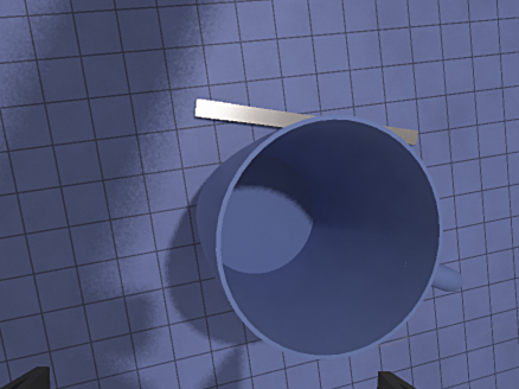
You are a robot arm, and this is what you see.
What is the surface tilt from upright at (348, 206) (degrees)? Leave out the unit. 5
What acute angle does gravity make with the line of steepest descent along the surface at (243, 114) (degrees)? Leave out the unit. 89
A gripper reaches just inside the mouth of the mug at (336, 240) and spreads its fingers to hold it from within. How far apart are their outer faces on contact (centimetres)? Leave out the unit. 8.0
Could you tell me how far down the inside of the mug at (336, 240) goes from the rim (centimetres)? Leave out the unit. 8.9
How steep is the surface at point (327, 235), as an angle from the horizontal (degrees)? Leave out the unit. 84
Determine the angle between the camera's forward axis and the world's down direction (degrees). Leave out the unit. 18
